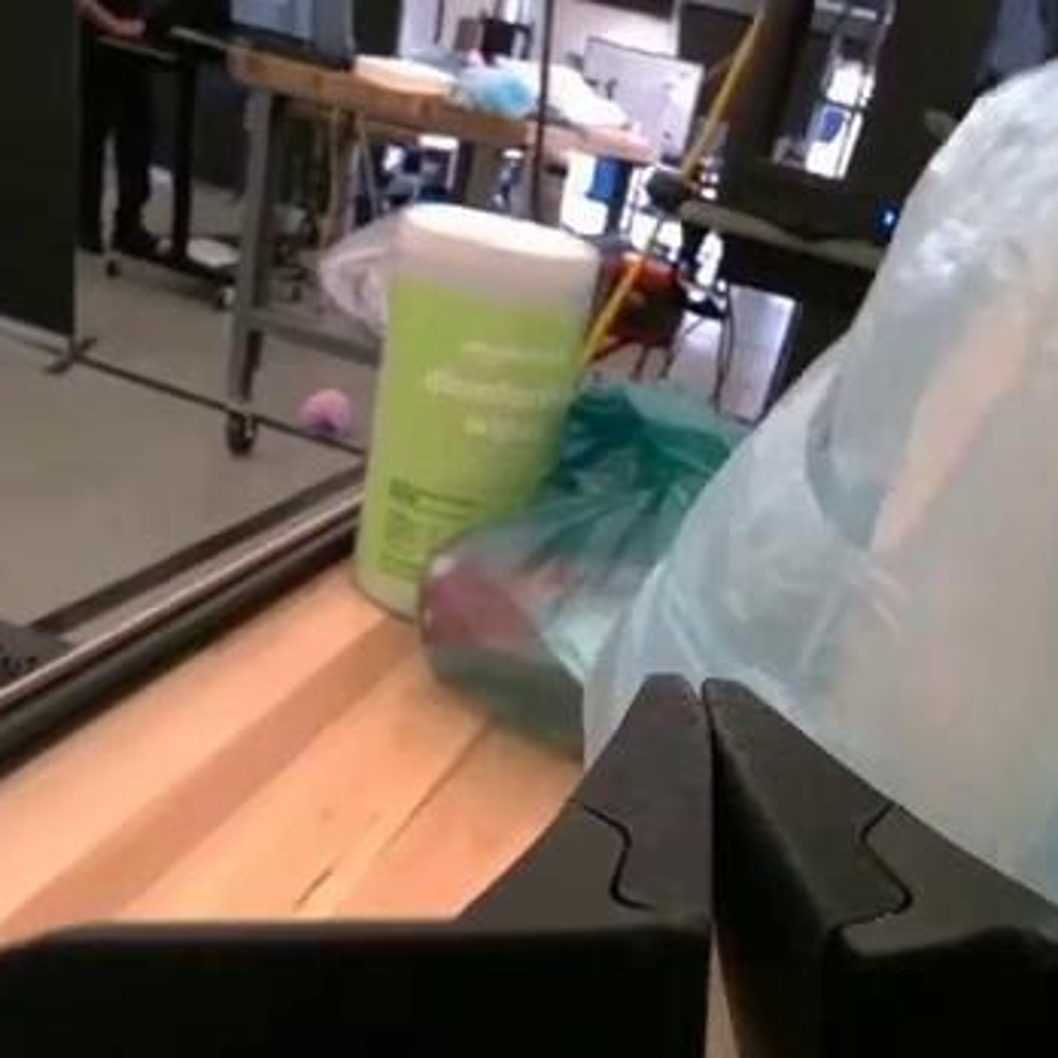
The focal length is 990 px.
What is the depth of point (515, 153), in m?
2.27
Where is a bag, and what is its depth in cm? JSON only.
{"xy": [536, 579], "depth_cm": 46.2}
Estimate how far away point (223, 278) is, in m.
4.01
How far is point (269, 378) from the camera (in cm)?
323.3
